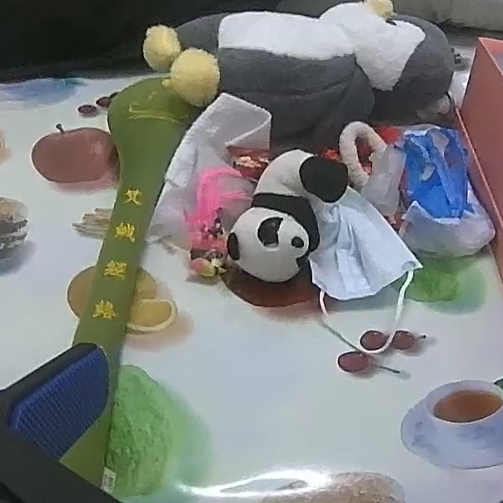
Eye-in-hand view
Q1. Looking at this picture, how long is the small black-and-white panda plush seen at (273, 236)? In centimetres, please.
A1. 10.0 centimetres.

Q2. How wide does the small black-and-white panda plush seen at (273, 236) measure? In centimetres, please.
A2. 5.6 centimetres.

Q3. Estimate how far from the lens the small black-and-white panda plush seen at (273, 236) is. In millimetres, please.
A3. 436 millimetres.

